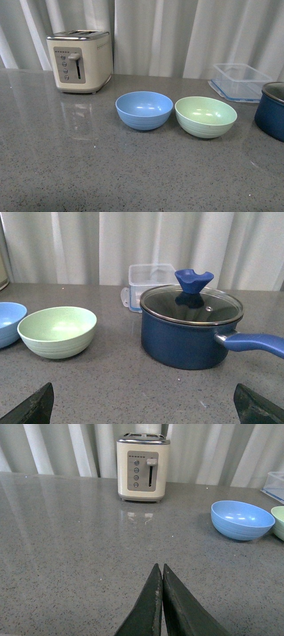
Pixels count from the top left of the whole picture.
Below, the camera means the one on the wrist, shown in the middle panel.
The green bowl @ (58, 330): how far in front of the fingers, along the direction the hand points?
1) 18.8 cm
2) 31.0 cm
2

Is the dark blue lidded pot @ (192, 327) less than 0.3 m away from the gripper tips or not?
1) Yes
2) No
1

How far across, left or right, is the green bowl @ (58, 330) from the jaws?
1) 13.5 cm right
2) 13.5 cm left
2

